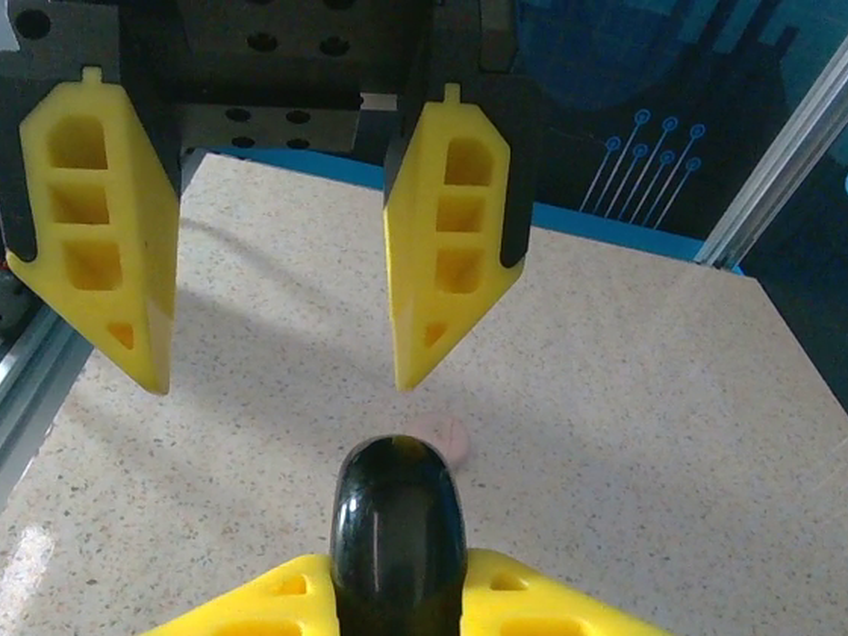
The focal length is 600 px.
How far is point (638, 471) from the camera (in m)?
0.477
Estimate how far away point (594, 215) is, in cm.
81.1
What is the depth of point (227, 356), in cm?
46.2
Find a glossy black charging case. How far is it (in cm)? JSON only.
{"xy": [397, 500], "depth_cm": 8.5}
